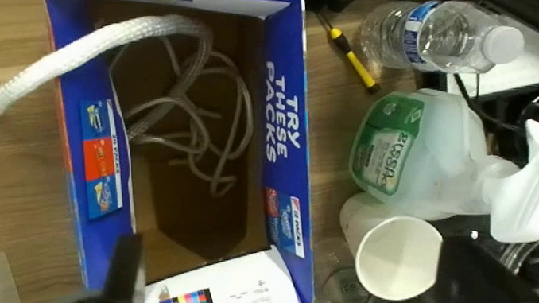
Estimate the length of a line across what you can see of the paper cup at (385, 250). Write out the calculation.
Actual size: about 8.3 cm
Edge pixels: (367, 290), (402, 215)
Size in the image = sqrt((402 - 367)^2 + (290 - 215)^2) = 83 px
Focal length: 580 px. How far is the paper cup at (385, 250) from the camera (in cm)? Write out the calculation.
Distance = focal length * actual size / size in the image = 580 * 8.3 / 83 = 58.0 cm
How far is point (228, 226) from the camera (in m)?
0.64
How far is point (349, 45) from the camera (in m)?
0.62
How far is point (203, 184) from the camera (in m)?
0.63
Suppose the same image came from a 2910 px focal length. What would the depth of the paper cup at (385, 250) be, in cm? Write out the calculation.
Distance = focal length * actual size / size in the image = 2910 * 8.3 / 83 = 291.0 cm
